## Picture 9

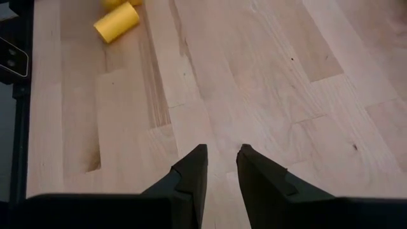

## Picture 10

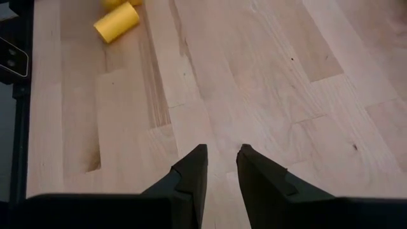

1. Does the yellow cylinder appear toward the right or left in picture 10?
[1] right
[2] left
2
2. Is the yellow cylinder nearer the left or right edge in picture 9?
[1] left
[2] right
1
